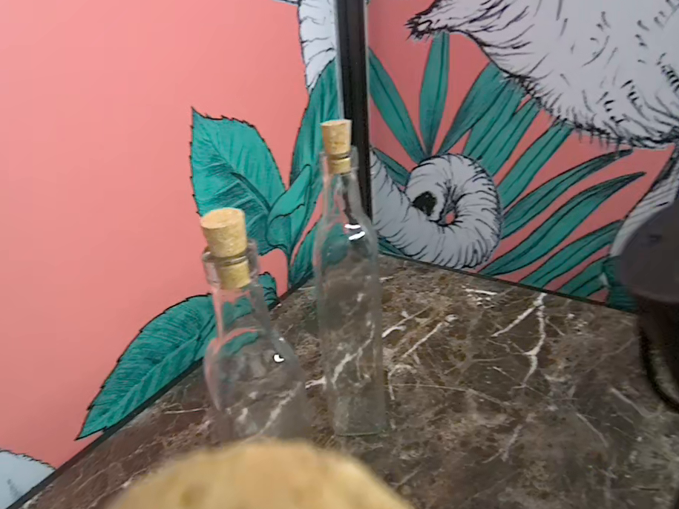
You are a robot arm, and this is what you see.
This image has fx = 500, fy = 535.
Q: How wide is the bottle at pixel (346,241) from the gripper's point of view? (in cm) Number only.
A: 5.3
